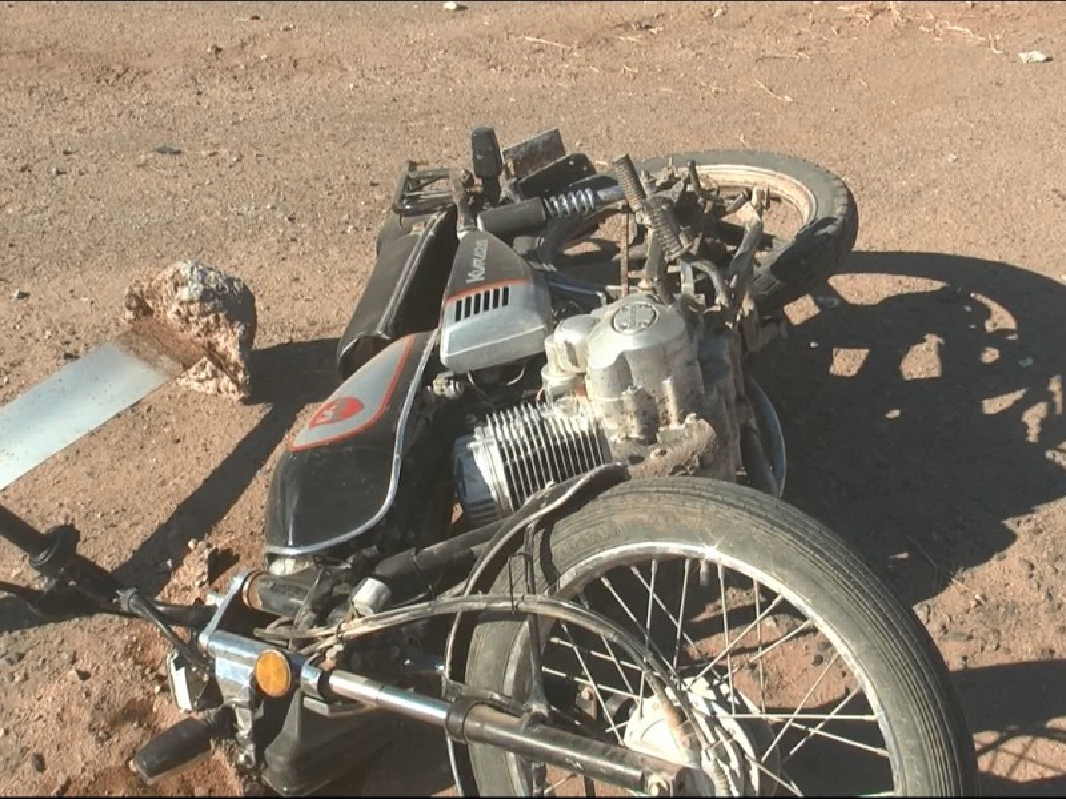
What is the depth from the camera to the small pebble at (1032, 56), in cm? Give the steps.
Edges: (1018, 56), (1051, 56)
Actual size across the view ≈ 19.9 cm
Size in the image = 1051 − 1018 = 33 px
Focal length ≈ 1140 px
Depth = focal length × actual size ÷ size in the image = 1140 × 19.9 ÷ 33 = 687.5 cm
